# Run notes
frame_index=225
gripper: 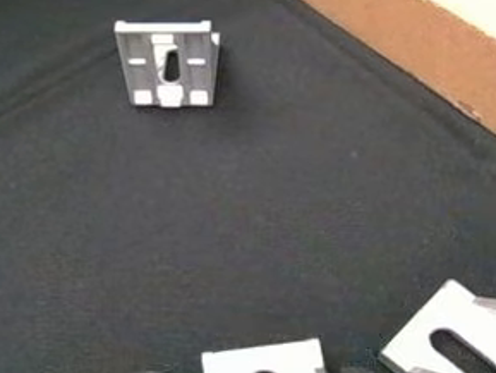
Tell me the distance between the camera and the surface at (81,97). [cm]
Approximately 27.9 centimeters.
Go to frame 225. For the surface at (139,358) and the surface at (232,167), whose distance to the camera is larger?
The surface at (232,167).
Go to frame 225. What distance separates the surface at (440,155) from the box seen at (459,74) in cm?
Approximately 3.2 centimeters.
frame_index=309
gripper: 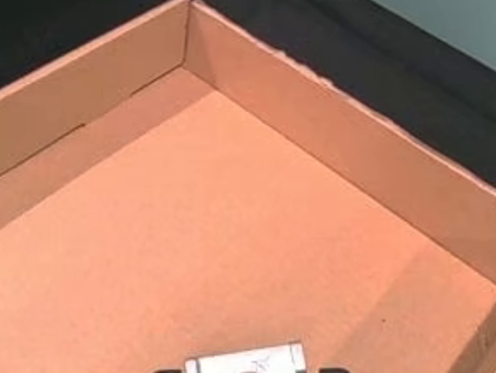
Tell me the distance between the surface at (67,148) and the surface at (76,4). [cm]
Approximately 11.0 centimeters.
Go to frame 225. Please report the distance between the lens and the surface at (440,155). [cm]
Approximately 26.0 centimeters.
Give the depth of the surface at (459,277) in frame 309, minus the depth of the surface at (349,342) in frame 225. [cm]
7.0 centimeters.
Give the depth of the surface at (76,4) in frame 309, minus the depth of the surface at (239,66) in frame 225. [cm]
7.1 centimeters.
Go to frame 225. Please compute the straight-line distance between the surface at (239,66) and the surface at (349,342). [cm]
Approximately 12.9 centimeters.
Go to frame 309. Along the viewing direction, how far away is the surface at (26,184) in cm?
Approximately 27.3 centimeters.
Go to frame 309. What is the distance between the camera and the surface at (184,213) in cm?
Approximately 27.9 centimeters.
